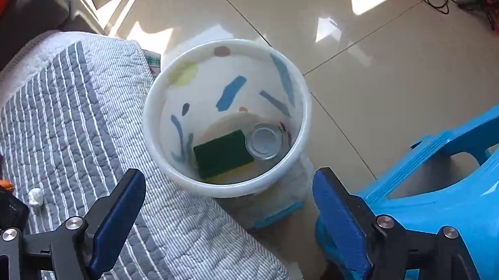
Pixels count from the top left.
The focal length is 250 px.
Can the hand, opened 4 centimetres, get around the green sponge at (221, 153)? (yes/no)
no
The crumpled white paper ball at (35, 197) — depth? A rough figure will do. Don't use digits.
twenty-nine centimetres
depth of the striped quilt at (72, 127)
A rough figure will do. Don't use digits.
thirty-five centimetres
So how long's the green sponge at (221, 153)? A rough figure will do. Don't use digits.
eight centimetres
